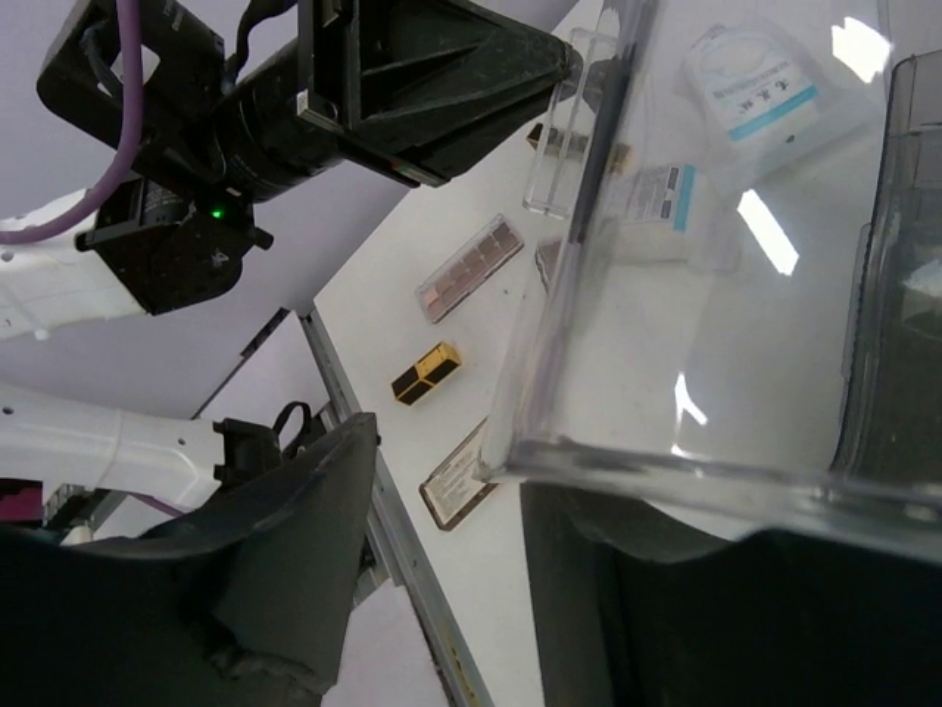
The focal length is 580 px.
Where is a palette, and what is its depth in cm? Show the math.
Location: (486, 254)
Edge pixels: (423, 310), (513, 229)
Size in pixels = √((513 - 423)² + (310 - 229)²) = 121 px
Real size ≈ 13.1 cm
Distance from the camera = focal length · real size / size in pixels = 580 · 13.1 / 121 = 62.8 cm
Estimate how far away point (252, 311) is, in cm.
79.8
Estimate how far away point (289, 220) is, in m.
0.734
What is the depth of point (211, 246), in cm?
31.0
